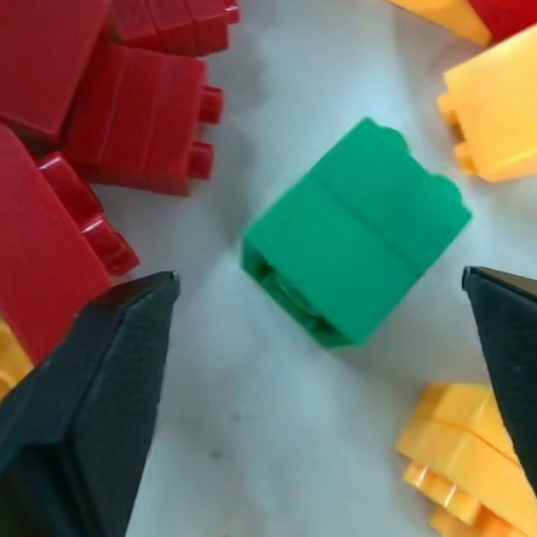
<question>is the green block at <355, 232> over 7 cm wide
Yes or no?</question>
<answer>no</answer>
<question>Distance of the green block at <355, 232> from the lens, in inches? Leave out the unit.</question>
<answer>4.0</answer>
